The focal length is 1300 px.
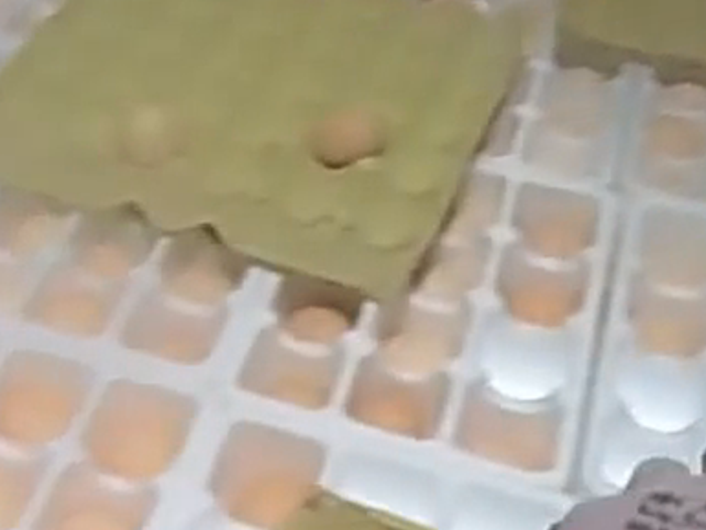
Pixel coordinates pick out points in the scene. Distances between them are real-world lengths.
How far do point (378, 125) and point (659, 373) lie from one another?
21.6 centimetres

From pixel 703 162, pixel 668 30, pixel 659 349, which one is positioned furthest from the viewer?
pixel 668 30

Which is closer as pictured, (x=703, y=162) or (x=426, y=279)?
(x=426, y=279)

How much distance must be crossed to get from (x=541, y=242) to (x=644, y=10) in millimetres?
263

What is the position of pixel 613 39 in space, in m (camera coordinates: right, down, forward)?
(0.187, -0.163, 0.948)

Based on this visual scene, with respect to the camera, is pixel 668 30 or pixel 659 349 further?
pixel 668 30

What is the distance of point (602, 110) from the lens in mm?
890

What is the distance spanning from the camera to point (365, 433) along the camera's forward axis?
0.655 m

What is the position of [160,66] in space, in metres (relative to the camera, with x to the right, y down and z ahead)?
(-0.123, -0.126, 0.820)

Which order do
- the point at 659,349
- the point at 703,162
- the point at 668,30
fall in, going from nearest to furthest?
the point at 659,349
the point at 703,162
the point at 668,30

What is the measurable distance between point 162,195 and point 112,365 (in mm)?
116

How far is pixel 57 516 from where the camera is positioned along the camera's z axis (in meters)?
0.617

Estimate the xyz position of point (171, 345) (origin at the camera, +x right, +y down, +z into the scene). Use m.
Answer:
(-0.097, 0.043, 0.696)

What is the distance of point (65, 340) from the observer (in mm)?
690

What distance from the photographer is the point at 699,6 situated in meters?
0.950

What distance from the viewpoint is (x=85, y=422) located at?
26.22 inches

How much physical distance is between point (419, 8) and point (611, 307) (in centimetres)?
27.7

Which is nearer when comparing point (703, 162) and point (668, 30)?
point (703, 162)

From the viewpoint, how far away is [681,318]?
0.751 meters

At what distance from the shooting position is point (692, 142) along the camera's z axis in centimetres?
87.3

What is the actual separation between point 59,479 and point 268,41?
0.354 m

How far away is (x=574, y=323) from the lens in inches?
29.29

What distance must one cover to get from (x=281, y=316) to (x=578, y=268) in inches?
6.90
